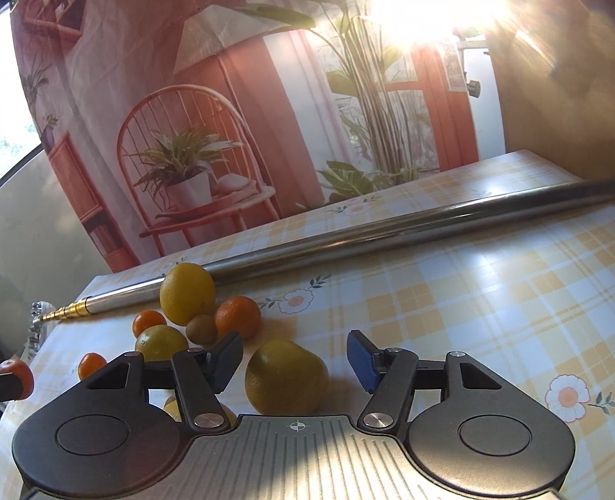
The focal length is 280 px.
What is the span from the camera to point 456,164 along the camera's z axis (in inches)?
21.13

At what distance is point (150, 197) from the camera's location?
29.02 inches

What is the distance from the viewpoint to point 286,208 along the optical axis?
2.330ft

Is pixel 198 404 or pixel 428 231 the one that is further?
pixel 428 231

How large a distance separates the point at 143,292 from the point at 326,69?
533mm

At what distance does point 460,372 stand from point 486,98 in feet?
2.46

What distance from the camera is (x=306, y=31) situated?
43.6 centimetres

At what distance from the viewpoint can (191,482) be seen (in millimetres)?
39

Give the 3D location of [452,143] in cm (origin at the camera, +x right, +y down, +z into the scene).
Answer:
(34.5, -27.3, 51.4)

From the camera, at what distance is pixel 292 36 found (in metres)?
0.45

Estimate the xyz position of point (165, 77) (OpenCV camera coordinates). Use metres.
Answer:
(-0.307, -0.456, 0.520)

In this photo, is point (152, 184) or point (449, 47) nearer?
point (449, 47)

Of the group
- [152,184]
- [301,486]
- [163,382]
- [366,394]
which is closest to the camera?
[301,486]

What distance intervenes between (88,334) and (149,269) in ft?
0.51

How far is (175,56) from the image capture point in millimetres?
486

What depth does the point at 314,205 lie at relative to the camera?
0.69 m

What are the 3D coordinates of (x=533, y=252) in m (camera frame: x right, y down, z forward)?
(0.195, -0.013, 0.174)

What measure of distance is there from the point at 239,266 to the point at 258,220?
0.47 m

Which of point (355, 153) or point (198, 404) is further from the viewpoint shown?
point (355, 153)

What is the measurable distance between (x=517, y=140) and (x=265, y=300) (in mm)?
487

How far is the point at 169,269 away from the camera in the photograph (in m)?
0.41

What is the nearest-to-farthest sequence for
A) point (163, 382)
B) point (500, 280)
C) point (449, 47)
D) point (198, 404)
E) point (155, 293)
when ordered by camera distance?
point (198, 404), point (163, 382), point (500, 280), point (155, 293), point (449, 47)

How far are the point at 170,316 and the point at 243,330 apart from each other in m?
0.08
